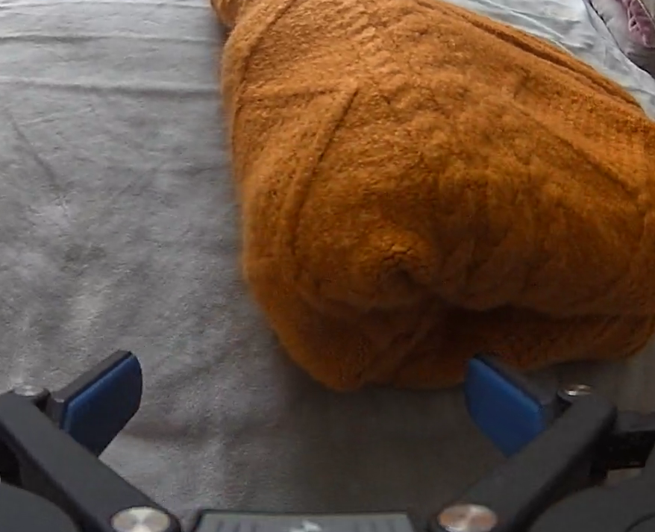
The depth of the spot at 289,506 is 193 mm.
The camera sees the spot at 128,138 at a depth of 284 mm.
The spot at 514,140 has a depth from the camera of 187 mm.
